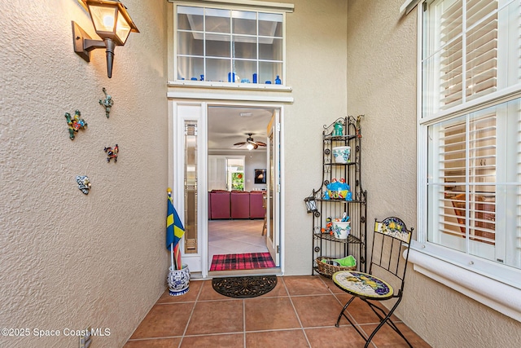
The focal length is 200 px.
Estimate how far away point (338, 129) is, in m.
2.408
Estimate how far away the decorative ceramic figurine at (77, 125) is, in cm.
108.8
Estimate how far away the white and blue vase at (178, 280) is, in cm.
215.8
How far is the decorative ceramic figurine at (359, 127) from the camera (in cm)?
232.0
